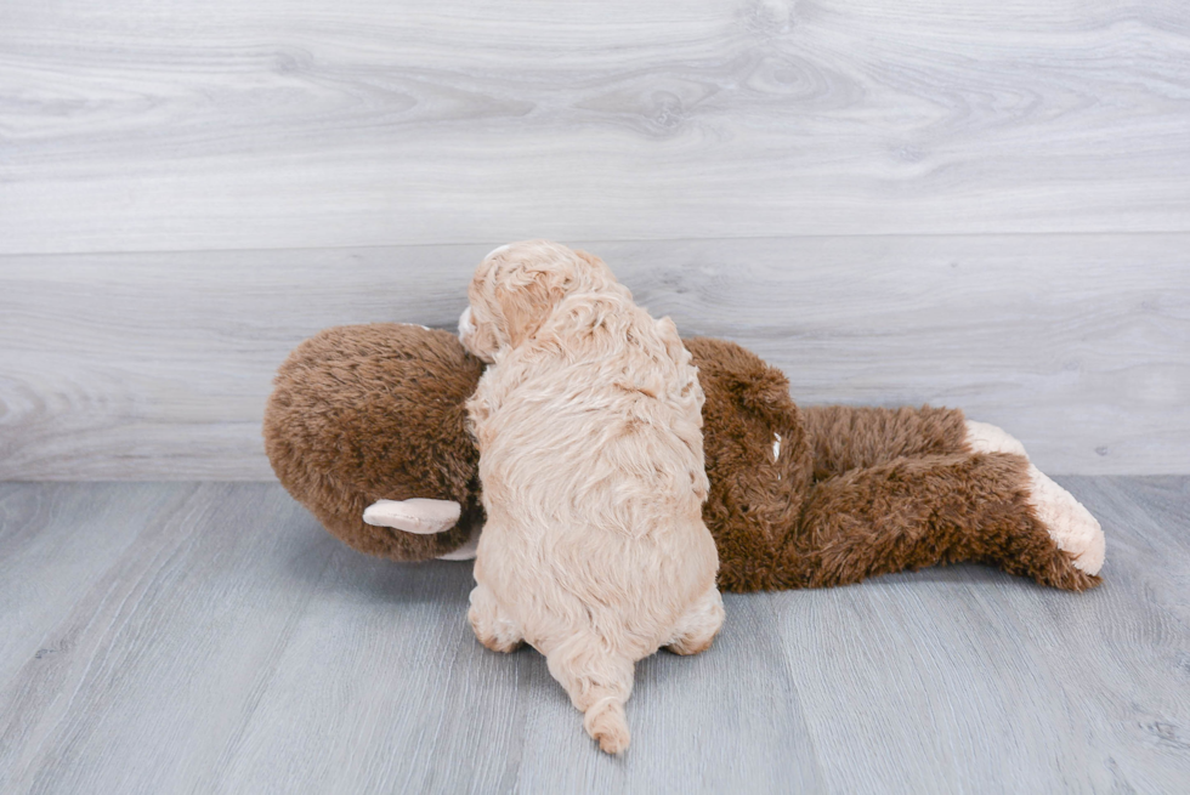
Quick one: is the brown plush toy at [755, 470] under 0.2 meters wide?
Yes.
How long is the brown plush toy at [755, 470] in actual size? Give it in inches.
20.9 inches.
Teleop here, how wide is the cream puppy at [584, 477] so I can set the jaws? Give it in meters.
0.120 meters.
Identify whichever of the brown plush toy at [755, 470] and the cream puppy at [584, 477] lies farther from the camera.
The brown plush toy.
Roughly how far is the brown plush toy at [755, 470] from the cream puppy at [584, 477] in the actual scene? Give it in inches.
5.9 inches.
